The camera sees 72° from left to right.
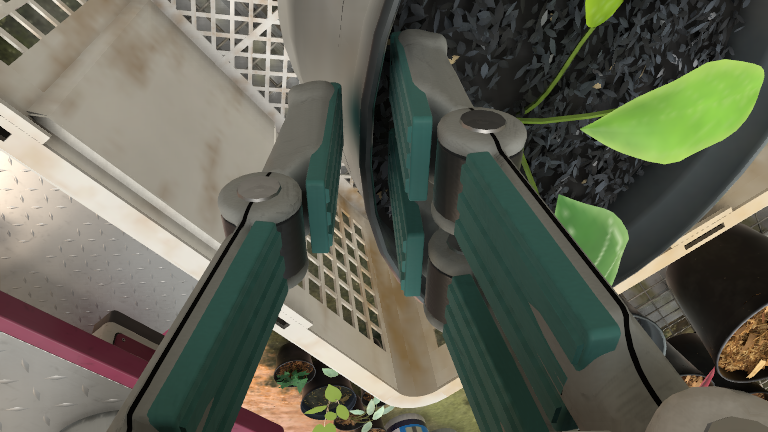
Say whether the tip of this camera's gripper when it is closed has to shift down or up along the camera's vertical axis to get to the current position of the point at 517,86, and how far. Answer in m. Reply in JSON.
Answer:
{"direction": "up", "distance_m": 0.025}

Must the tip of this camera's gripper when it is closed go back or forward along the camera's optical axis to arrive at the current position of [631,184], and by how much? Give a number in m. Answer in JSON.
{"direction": "forward", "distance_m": 0.111}

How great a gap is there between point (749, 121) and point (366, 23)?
18.2 cm

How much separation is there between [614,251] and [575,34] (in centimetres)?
7.3

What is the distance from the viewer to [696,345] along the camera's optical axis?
726 mm

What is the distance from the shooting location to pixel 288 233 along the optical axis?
0.095 meters

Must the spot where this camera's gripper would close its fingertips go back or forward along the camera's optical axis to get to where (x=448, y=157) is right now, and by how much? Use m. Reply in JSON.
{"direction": "back", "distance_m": 0.042}

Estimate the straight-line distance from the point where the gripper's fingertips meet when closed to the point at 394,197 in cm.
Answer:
1.5

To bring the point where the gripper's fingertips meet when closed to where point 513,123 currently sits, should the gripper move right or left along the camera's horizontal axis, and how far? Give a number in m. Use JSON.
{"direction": "right", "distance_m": 0.026}

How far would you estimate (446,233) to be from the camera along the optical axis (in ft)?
0.349

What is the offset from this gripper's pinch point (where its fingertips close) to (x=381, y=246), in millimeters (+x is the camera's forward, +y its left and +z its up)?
(12, -4, -26)

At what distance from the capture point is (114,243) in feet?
3.478

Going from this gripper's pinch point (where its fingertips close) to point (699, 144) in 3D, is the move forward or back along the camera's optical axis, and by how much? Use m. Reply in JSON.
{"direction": "forward", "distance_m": 0.020}

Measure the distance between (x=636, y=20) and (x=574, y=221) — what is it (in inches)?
3.38

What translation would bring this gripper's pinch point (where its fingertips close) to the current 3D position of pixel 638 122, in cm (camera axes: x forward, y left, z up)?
(1.2, -7.2, 0.7)

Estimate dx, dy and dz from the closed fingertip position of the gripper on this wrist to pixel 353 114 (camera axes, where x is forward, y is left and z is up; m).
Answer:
(0.002, 0.003, 0.008)

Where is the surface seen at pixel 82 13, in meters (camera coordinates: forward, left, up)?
(0.300, 0.170, 0.115)

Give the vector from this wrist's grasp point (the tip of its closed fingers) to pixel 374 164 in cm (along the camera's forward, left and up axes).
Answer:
(3.5, -0.1, -0.1)

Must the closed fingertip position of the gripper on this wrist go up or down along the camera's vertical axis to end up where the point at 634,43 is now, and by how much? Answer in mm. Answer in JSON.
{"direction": "up", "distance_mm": 45}

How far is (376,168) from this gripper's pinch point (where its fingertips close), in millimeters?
38
